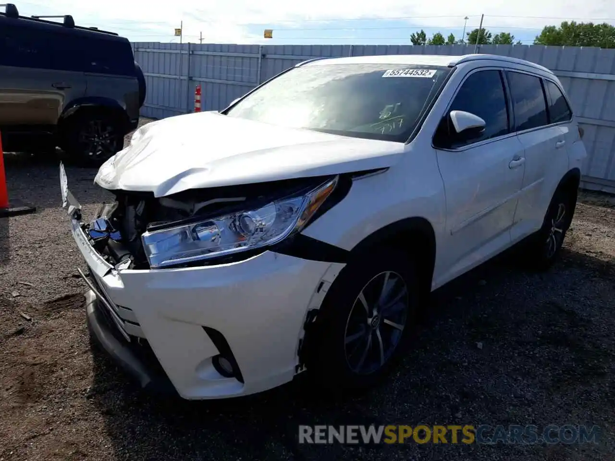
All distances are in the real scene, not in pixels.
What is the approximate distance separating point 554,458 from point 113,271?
220 centimetres

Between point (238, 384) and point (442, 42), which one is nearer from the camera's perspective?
point (238, 384)

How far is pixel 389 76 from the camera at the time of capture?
10.6 ft

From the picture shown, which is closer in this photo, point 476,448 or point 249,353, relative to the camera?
point 249,353

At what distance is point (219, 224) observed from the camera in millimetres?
2023

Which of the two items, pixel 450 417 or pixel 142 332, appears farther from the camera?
pixel 450 417

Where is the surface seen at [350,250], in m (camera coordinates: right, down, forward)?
(0.19, 0.09, 2.19)

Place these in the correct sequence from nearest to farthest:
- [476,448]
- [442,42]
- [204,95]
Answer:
[476,448] → [204,95] → [442,42]

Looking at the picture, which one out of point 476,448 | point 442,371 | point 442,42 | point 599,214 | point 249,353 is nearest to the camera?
point 249,353

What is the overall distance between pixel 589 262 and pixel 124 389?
4610 millimetres

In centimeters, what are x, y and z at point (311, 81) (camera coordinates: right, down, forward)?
(3, -106, 358)

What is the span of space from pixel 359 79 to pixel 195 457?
242cm

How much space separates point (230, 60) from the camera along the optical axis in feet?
47.0

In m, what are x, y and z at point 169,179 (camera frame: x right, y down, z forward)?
(-0.58, -0.22, 2.13)

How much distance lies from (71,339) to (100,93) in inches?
236

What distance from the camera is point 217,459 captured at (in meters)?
2.19

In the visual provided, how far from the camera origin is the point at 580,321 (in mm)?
3836

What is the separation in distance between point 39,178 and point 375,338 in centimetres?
640

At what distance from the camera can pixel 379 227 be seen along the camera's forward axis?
91.0 inches

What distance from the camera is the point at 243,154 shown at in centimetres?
231

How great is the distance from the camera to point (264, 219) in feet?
6.64

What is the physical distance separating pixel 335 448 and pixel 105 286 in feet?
4.14

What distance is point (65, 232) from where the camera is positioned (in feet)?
16.1
